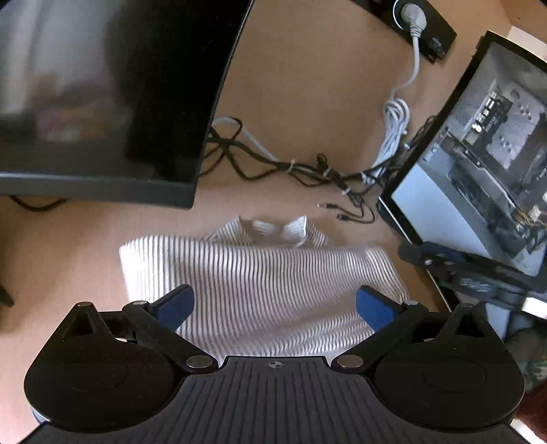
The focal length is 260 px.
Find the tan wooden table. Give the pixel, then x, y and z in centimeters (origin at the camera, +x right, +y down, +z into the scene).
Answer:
(308,102), at (4.8, -18.0, 34.4)

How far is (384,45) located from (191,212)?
14.38 inches

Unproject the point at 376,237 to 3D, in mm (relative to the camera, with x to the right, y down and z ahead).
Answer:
(164, 23, 388)

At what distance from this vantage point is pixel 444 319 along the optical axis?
74 mm

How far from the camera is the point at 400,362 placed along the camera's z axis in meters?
0.055

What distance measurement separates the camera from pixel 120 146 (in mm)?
116

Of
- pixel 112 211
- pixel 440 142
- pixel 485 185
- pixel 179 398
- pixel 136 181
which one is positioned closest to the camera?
pixel 179 398

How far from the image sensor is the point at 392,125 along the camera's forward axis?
0.395m

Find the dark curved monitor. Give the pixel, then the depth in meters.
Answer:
(103, 95), 0.095 meters

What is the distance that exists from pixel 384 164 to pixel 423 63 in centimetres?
21.5

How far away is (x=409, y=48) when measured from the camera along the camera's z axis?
294 millimetres

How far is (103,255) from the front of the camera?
0.189 meters

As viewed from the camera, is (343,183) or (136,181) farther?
(343,183)

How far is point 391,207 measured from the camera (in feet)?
1.393

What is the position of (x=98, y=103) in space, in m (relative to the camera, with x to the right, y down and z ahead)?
(-0.093, -0.063, 0.096)

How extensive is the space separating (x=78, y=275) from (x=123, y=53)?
0.178m

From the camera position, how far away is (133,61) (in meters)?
0.090

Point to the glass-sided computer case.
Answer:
[479, 154]

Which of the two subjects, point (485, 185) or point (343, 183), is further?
point (343, 183)

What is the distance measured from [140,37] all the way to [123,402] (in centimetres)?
14.1
